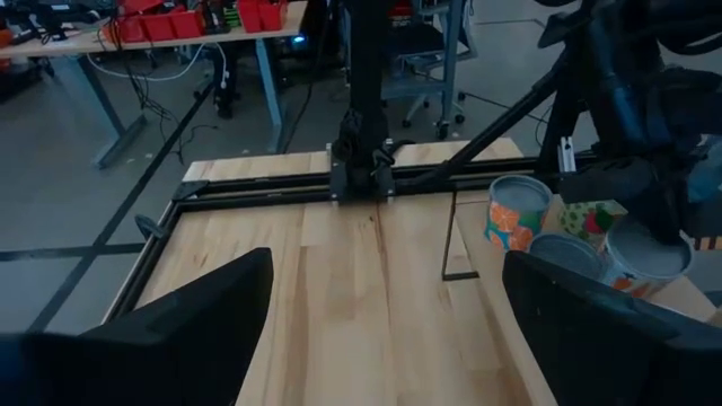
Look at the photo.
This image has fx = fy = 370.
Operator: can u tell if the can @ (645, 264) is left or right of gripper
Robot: right
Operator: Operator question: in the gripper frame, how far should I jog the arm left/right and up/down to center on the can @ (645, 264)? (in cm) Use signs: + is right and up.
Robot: 23.9, -10.2
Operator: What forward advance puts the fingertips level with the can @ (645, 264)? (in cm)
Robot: 18.7
